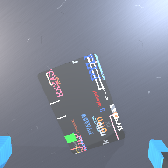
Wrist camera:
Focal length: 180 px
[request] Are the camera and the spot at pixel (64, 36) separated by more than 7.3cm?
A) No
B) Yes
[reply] B)
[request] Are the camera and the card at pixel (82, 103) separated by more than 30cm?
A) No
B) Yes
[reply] A)
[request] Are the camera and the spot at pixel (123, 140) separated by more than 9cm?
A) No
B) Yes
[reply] B)
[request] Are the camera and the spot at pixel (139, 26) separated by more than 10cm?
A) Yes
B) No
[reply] A)
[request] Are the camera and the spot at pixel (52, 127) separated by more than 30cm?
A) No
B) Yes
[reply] A)
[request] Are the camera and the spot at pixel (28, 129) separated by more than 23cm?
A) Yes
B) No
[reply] B)
